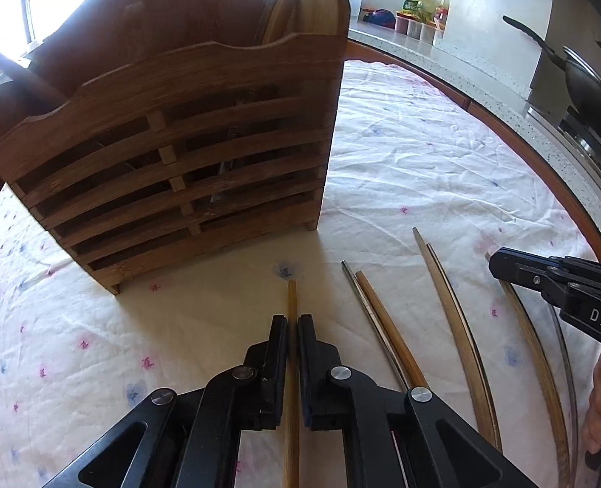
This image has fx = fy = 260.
[request] i need the depth for the point at 471,393
A rough figure will do. Answer in a sentence.
[reply] In camera coordinates, the point at 471,393 has a depth of 107 mm.
[request] What's the range from the camera to the point at 396,176? A rough figure will do. Answer in a sentence.
[reply] The distance between the camera and the point at 396,176 comes out to 208 mm.
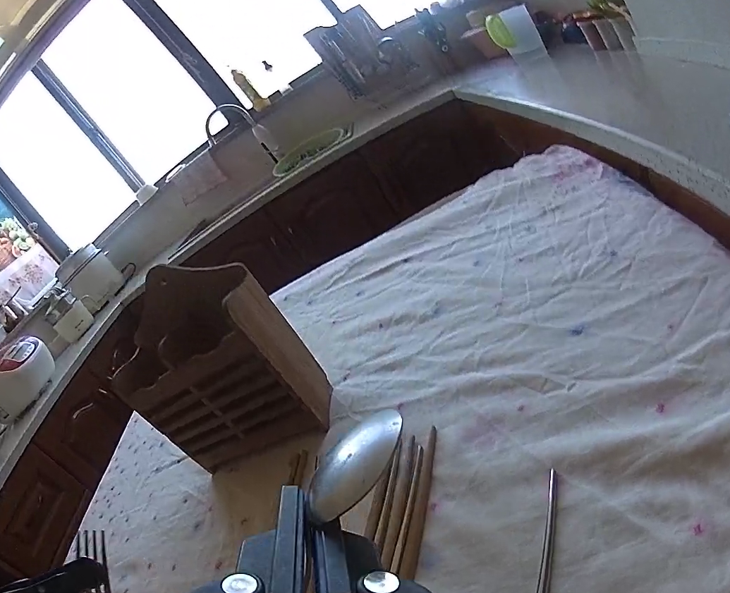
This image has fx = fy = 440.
[request] i need the depth for the point at 417,195
A rough figure will do. Answer in a sentence.
[reply] In camera coordinates, the point at 417,195 has a depth of 1382 mm.
[request] What's the range from the camera to the point at 34,348? A rough figure will do. Answer in a sentence.
[reply] The distance between the camera and the point at 34,348 comes out to 1147 mm.
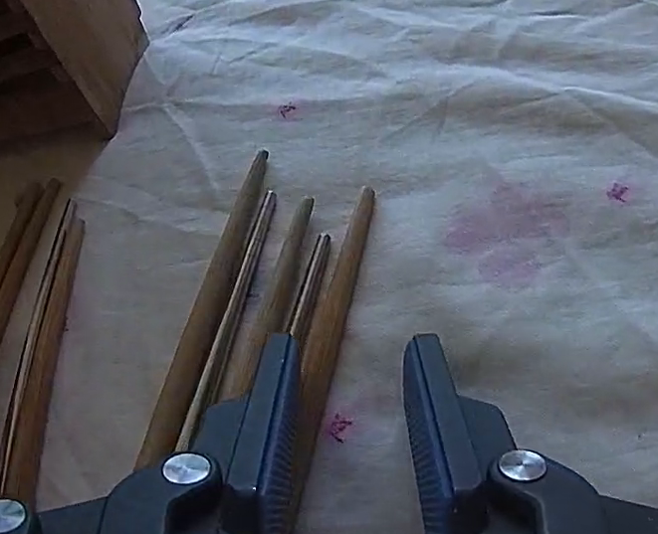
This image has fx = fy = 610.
[request] i need the depth for the point at 349,258
A rough figure will do. Answer in a sentence.
[reply] In camera coordinates, the point at 349,258 has a depth of 148 mm.
[request] What's the range from the camera to the point at 44,57? A rough figure will do. Answer in a sentence.
[reply] The distance between the camera and the point at 44,57 comes out to 176 mm.
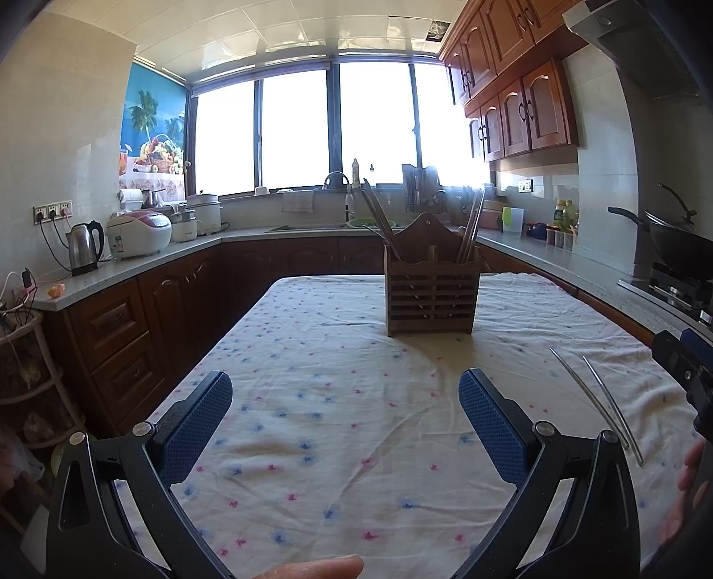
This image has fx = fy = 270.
[request] i need the depth for the point at 321,204
A rough figure will do. Answer in a sentence.
[reply] In camera coordinates, the point at 321,204 has a depth of 1949 mm.
[request] What's the range from the camera to the point at 323,71? A rough figure will do. Answer in a sentence.
[reply] The distance between the camera and the point at 323,71 comes out to 1795 mm.
